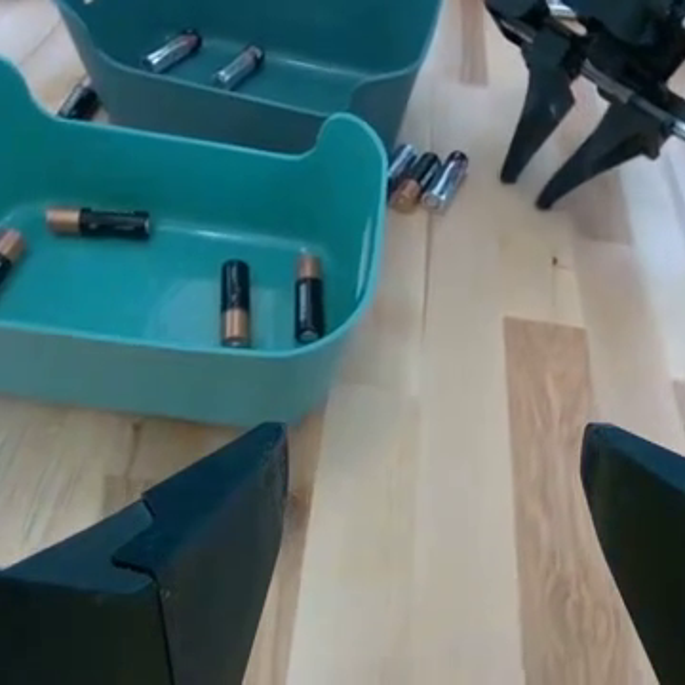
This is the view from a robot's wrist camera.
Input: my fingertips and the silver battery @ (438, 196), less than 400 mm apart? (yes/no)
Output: Yes.
